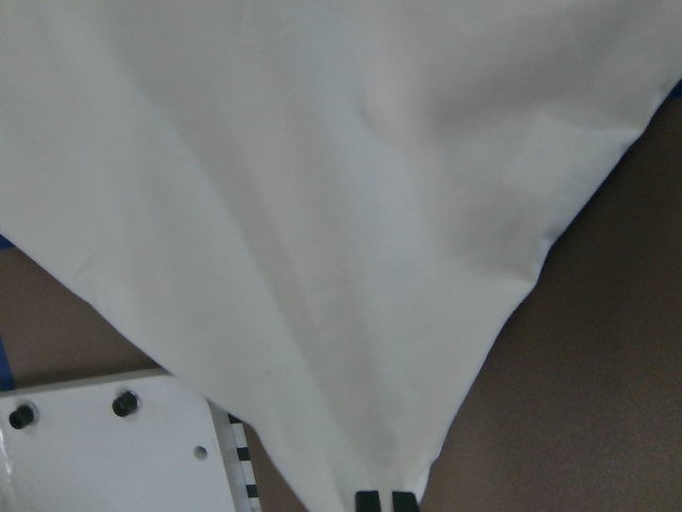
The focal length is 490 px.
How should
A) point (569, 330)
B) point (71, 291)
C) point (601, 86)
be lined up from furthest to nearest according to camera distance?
point (71, 291), point (569, 330), point (601, 86)

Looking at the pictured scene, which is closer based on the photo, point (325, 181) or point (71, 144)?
point (325, 181)

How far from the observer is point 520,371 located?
242 mm

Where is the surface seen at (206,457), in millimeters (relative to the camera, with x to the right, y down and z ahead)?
(-75, 112, 272)

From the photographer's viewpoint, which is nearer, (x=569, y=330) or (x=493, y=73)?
(x=493, y=73)

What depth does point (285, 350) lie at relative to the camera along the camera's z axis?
24.1cm

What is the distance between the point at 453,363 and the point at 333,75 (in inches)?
5.59

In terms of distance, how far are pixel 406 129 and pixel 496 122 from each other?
0.04 metres

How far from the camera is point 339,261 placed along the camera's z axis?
0.23m

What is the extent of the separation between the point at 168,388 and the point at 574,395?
0.21m

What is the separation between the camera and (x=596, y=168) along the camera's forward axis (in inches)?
8.58

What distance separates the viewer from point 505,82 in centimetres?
21.3

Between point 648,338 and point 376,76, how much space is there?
17.4cm

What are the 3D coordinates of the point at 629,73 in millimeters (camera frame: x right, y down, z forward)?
(121, -76, 207)

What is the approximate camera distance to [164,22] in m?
0.23

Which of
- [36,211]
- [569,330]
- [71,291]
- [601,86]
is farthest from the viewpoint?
[71,291]

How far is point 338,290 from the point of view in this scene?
0.23 meters

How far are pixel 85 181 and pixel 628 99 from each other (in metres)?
0.26

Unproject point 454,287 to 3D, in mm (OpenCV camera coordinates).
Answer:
(53, 16, 232)

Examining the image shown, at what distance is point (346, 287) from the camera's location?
233 mm

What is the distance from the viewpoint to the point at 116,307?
253 mm

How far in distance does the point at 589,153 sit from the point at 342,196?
0.364 feet
